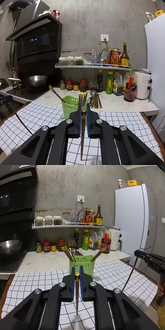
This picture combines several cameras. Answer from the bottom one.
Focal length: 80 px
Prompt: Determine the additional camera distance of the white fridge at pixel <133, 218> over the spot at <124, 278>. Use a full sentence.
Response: Relative to the spot at <124, 278>, the white fridge at pixel <133, 218> is further back by 32.2 centimeters.

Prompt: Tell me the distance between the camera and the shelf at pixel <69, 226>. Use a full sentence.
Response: By my estimate, the shelf at pixel <69, 226> is 73.3 centimeters from the camera.

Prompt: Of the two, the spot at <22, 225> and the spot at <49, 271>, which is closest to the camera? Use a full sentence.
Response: Between the spot at <22, 225> and the spot at <49, 271>, the lens is nearest to the spot at <49, 271>.

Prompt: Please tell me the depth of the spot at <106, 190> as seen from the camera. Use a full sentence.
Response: In this image, the depth of the spot at <106, 190> is roughly 88.4 centimeters.

